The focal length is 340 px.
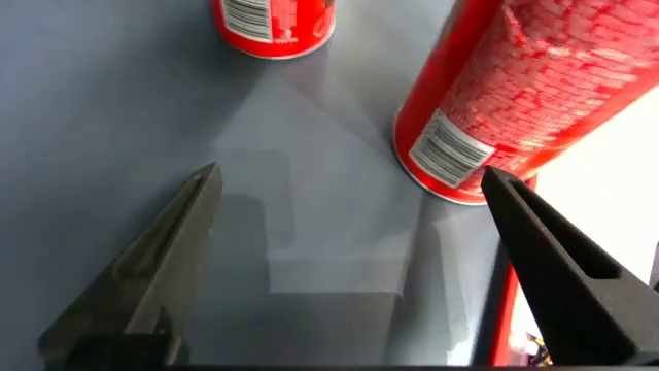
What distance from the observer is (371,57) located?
182mm

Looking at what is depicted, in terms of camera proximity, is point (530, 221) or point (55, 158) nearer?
point (530, 221)

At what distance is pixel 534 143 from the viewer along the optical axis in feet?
0.35

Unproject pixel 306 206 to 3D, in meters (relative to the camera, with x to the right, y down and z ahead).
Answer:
(-0.010, 0.006, 0.143)

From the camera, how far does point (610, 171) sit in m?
0.17

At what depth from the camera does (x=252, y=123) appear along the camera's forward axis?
15.9 cm

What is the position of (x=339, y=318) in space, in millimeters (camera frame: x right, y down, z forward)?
(3, 47, 125)

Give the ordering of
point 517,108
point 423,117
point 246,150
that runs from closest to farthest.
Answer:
1. point 517,108
2. point 423,117
3. point 246,150

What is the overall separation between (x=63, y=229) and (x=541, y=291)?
16.8 cm

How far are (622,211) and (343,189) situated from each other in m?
0.14

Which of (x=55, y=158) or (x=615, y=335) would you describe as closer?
(x=615, y=335)

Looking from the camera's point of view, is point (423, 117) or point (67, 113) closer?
point (423, 117)

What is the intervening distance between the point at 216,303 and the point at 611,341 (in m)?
0.11

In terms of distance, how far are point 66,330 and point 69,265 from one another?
7.8cm

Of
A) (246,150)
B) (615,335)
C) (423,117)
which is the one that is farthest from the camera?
(246,150)

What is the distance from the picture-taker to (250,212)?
0.14m

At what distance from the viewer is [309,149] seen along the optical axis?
155 millimetres

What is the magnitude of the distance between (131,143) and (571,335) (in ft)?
0.56

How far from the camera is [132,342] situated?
62 millimetres

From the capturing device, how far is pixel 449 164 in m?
0.13

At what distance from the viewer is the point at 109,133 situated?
0.494 ft

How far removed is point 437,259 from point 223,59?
14.2cm

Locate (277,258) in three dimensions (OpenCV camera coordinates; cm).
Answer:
(-2.1, 2.6, 13.3)
